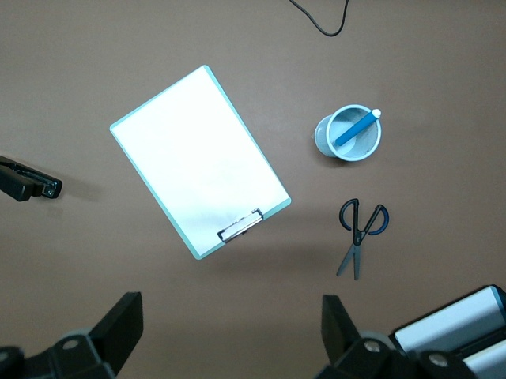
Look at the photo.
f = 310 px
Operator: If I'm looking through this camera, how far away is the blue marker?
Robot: That's 47.0 cm.
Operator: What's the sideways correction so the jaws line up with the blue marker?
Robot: 19.7 cm to the right to line up with the blue marker.
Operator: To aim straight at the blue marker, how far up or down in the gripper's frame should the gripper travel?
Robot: Approximately 14.1 cm up.
